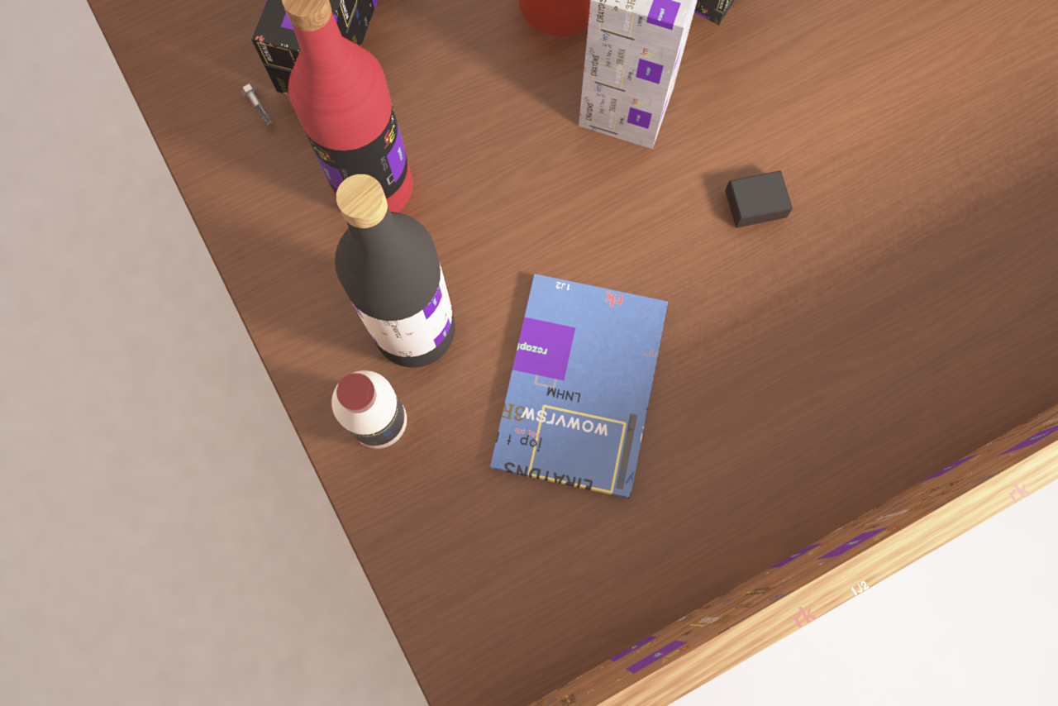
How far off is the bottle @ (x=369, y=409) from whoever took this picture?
The distance from the camera to the bottle @ (x=369, y=409) is 79.5 centimeters.
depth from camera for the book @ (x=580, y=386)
In camera coordinates, the book @ (x=580, y=386) has a depth of 89.4 centimeters.
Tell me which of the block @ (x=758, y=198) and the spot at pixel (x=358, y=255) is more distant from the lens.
Checking the block @ (x=758, y=198) against the spot at pixel (x=358, y=255), the farther from the camera turns out to be the block @ (x=758, y=198).
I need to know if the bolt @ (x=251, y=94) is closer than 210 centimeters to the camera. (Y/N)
Y.
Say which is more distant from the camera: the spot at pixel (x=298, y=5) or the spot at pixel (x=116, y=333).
Comparing how far the spot at pixel (x=298, y=5) and the spot at pixel (x=116, y=333) are from the camera, the farther is the spot at pixel (x=116, y=333).
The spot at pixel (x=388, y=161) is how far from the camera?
The spot at pixel (x=388, y=161) sits 85.5 centimeters from the camera.
